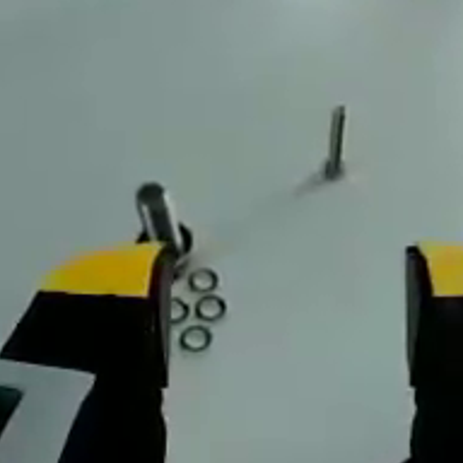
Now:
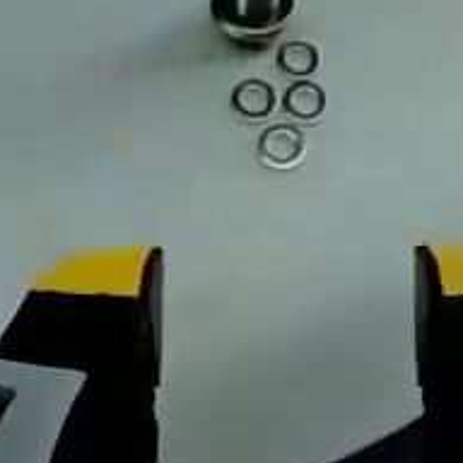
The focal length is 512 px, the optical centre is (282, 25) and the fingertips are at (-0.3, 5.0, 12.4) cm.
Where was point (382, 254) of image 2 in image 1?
[280, 408]
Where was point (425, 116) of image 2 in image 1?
[305, 308]
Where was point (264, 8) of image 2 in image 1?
[172, 248]
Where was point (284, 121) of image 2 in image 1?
[197, 324]
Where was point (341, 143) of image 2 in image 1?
[240, 334]
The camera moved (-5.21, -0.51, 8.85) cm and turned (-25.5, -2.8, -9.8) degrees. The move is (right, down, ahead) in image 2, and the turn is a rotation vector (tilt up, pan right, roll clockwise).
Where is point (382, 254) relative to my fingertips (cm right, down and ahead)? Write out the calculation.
Same point in image 1: (280, 408)
Lens distortion: too large to triangulate
Estimated depth ≈ 18.2 cm
Right of the camera ≈ 3.9 cm
Down from the camera ≈ 8.9 cm
From the fingertips = (right, down, depth) - fingertips = (3.9, 8.9, 18.2) - (-0.3, 5.0, 12.4) = (4.2, 3.9, 5.8) cm
Would the fingertips close on that exact spot? no
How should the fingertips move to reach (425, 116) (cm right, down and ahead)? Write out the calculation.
Same point in image 1: (305, 308)
Lens distortion: too large to triangulate
Estimated depth ≈ 21.6 cm
Right of the camera ≈ 6.3 cm
Down from the camera ≈ 4.0 cm
From the fingertips = (right, down, depth) - fingertips = (6.3, 4.0, 21.6) - (-0.3, 5.0, 12.4) = (6.6, -1.0, 9.2) cm
Would the fingertips close on that exact spot? no
